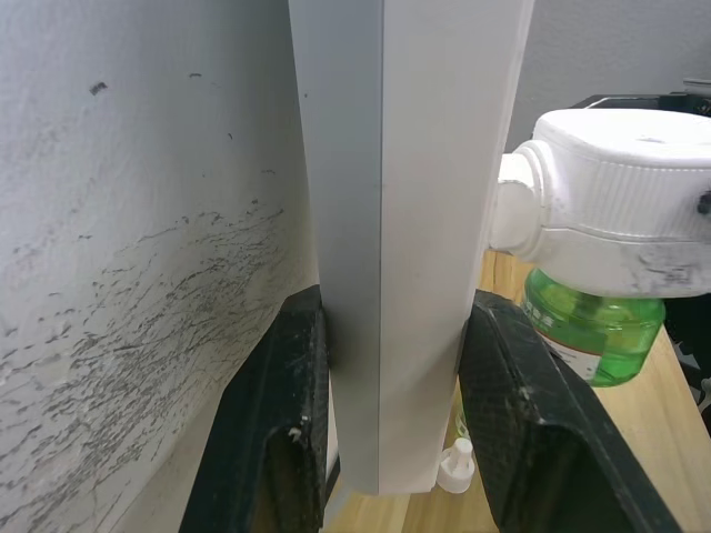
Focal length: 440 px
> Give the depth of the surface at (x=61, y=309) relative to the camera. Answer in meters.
About 0.063 meters
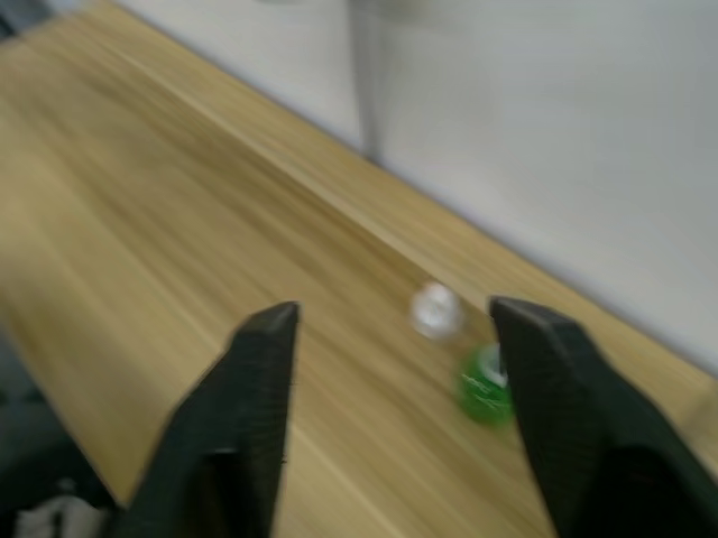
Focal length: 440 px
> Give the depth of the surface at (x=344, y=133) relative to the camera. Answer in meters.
About 0.393 meters
